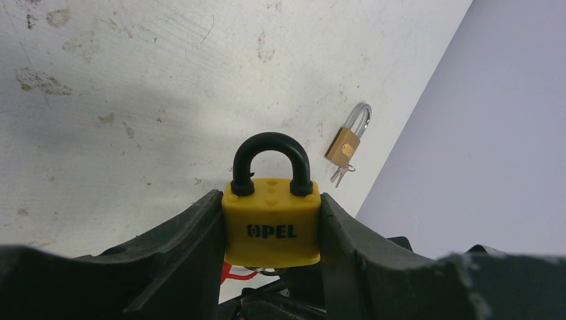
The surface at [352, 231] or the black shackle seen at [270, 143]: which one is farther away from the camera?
black shackle seen at [270, 143]
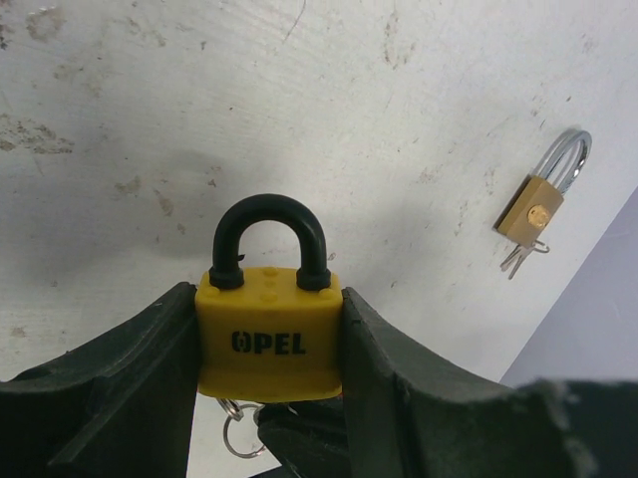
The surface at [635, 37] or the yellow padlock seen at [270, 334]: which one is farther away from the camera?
surface at [635, 37]
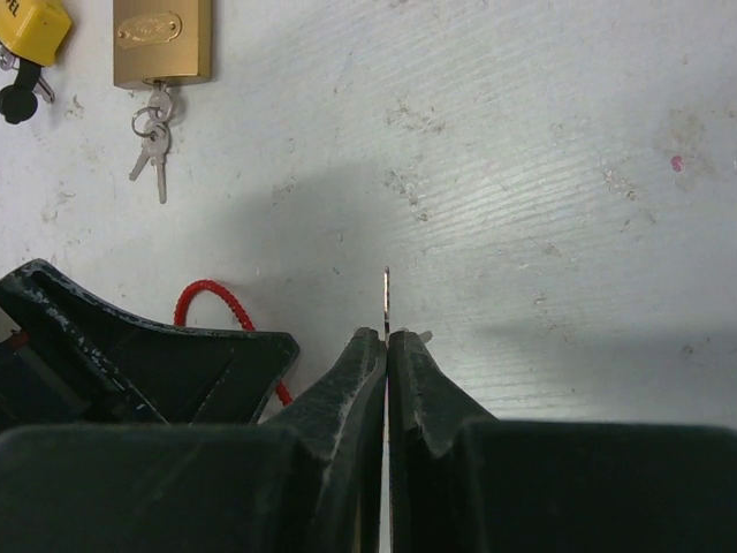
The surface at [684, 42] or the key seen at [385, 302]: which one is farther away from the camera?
key seen at [385, 302]
